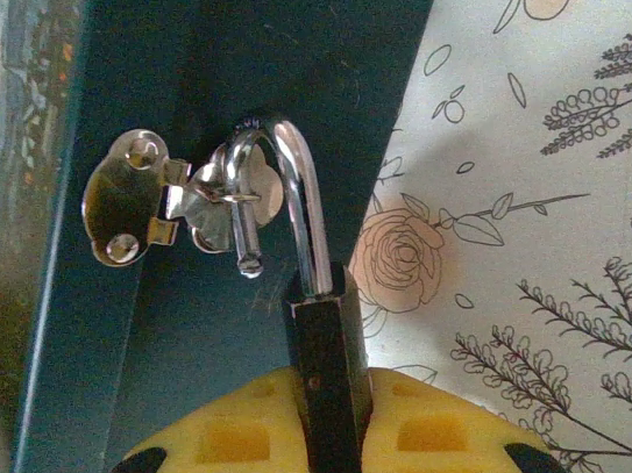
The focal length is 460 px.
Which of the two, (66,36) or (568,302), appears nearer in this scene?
(66,36)

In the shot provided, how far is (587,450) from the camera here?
0.084 meters

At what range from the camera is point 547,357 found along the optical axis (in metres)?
0.089

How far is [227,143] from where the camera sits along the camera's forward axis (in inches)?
3.03

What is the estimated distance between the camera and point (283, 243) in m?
0.103

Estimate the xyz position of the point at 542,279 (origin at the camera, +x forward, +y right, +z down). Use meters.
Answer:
(0.089, 0.045, 0.009)

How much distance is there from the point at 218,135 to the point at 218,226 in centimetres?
1.6

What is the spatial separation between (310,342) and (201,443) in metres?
0.022

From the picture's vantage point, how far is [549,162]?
88 mm

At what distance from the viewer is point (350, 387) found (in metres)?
0.074

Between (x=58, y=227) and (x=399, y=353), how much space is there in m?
0.081

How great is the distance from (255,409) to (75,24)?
0.063m

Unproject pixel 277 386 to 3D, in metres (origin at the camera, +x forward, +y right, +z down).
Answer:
(0.084, -0.007, 0.027)

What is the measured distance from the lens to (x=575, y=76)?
0.085 m

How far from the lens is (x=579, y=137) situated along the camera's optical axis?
0.085m

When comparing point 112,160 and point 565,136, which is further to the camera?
point 565,136

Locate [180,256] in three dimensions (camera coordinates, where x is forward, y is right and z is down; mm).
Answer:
(83, -24, 4)

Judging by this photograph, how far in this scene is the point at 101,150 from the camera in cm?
6.4

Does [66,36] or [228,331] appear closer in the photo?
[66,36]

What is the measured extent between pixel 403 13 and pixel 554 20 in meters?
0.032

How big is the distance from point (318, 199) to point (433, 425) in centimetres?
4.0

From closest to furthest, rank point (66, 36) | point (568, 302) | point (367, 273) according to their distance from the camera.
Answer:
point (66, 36) → point (568, 302) → point (367, 273)

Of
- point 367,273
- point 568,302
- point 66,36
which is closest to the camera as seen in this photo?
point 66,36
